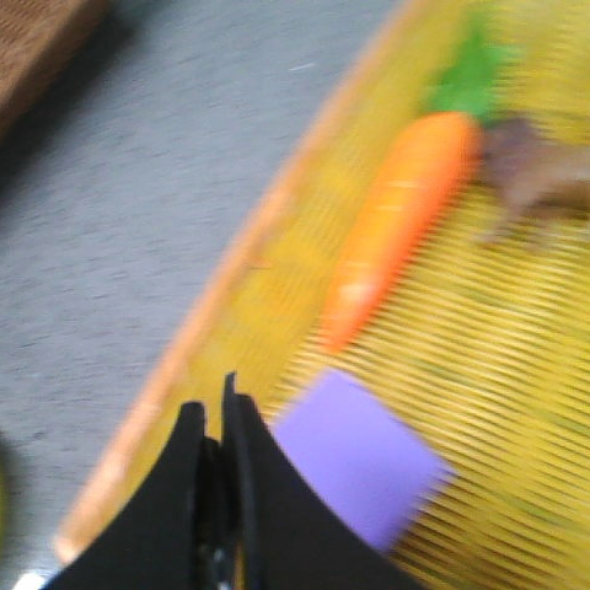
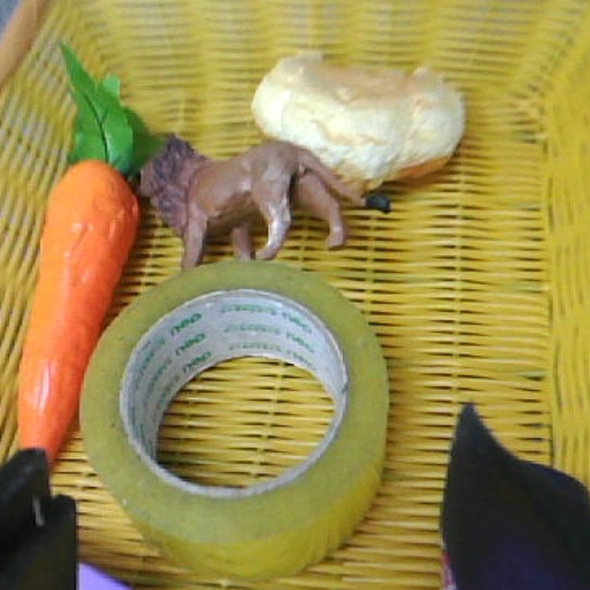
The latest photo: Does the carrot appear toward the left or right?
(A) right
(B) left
B
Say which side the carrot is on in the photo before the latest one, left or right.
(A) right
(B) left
A
